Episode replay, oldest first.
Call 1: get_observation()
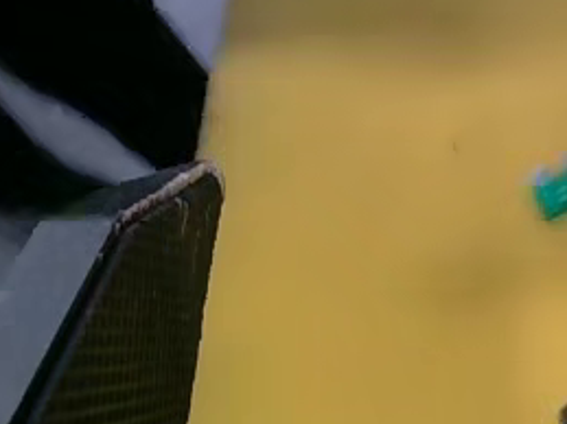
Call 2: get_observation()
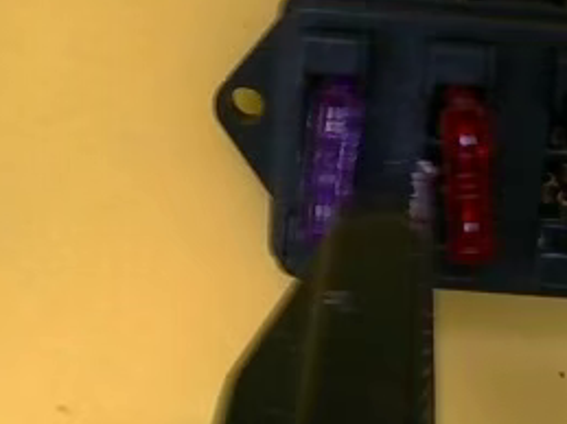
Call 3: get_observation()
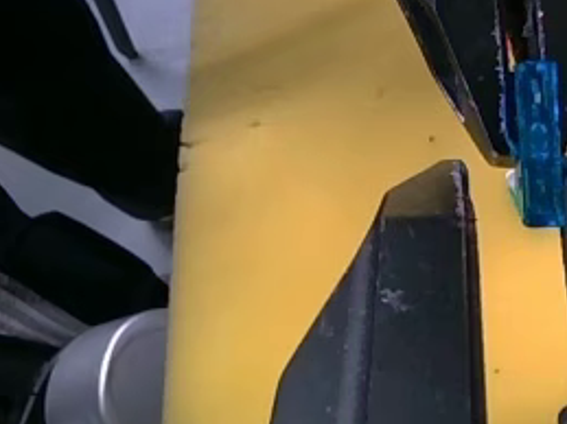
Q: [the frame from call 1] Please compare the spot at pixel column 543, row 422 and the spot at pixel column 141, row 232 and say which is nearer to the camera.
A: The closer one is the spot at pixel column 141, row 232.
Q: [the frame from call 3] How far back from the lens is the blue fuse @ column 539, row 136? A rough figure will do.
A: It's roughly 9 cm from the lens.
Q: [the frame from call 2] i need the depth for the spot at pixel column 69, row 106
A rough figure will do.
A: Depth: 12 cm.
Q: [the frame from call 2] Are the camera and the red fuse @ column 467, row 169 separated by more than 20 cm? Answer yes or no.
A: no
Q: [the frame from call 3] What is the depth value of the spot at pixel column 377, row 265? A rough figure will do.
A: That's 7 cm.
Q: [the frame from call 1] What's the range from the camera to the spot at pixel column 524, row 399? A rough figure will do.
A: Approximately 21 cm.
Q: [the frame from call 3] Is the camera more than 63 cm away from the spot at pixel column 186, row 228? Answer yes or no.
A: no
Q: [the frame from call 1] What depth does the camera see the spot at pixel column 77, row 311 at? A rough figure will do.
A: About 7 cm from the camera.
